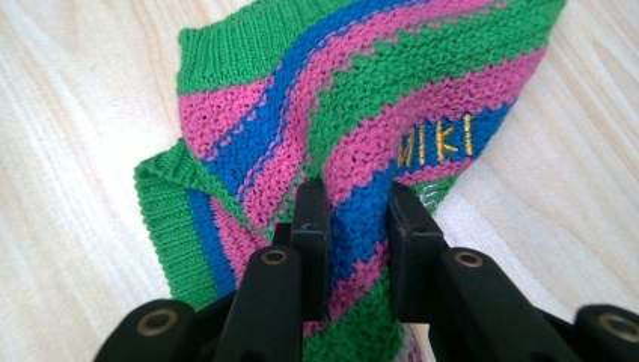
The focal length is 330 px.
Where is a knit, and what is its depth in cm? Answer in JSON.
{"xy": [351, 94], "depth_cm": 8.5}
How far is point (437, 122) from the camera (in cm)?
9.8
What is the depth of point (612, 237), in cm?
12.3
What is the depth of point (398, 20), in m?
0.089
